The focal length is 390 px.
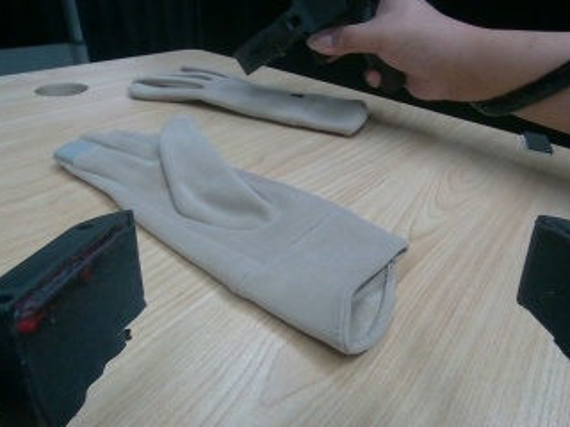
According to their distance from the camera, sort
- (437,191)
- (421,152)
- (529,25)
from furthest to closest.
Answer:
(529,25)
(421,152)
(437,191)

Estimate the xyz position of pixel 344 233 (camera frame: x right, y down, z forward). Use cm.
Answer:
(3.3, 1.1, 21.2)

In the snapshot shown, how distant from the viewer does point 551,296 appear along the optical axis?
8.3cm

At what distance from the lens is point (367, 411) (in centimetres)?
13.5

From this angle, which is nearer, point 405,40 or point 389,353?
point 389,353

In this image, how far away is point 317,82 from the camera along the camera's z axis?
493mm

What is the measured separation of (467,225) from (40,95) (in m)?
0.41

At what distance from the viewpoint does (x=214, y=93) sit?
0.38m

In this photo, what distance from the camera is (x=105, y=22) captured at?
1426mm

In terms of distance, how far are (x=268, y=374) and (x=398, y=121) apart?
31.1 centimetres

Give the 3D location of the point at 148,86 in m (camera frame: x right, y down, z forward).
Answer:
(-0.140, -0.131, 0.400)

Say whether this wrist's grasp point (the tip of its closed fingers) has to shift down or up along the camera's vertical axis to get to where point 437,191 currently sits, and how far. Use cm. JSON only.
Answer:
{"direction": "up", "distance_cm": 2.3}

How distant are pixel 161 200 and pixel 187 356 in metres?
0.11

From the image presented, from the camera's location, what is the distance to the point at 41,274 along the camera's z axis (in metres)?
0.06

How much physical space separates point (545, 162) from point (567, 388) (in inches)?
9.48

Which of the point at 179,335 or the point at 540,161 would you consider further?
the point at 540,161

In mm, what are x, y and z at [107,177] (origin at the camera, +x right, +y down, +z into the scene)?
(-113, -23, 249)

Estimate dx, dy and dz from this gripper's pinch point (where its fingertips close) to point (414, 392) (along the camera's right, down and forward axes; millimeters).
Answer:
(36, 59, 29)

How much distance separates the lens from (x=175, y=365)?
0.15m

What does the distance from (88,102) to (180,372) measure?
1.077 ft

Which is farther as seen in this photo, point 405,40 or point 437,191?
point 405,40

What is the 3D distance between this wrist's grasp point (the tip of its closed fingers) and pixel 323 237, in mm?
99

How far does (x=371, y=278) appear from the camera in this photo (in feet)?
0.59

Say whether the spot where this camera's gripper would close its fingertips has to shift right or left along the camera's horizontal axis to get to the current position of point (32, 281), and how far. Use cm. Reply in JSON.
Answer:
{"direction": "left", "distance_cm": 5.1}

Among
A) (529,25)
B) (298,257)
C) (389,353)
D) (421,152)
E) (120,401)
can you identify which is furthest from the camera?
(529,25)

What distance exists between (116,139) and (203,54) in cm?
37.6

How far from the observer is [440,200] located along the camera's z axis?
263 millimetres
